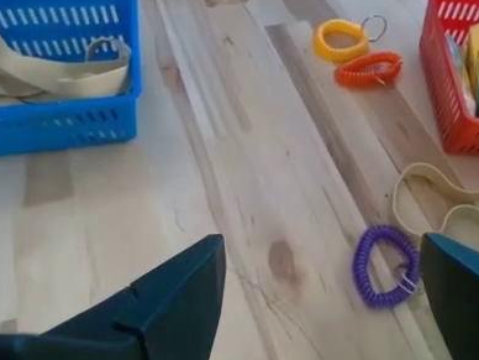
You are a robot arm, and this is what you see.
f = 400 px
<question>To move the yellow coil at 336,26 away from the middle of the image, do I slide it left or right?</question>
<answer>right</answer>
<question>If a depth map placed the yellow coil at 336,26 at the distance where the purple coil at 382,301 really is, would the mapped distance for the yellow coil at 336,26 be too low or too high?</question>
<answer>too low</answer>
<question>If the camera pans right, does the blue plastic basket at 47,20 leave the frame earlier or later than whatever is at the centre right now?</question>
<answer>earlier</answer>
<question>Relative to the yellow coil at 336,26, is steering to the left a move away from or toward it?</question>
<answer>away from</answer>
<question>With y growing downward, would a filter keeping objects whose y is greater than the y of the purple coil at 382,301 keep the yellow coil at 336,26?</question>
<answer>no</answer>
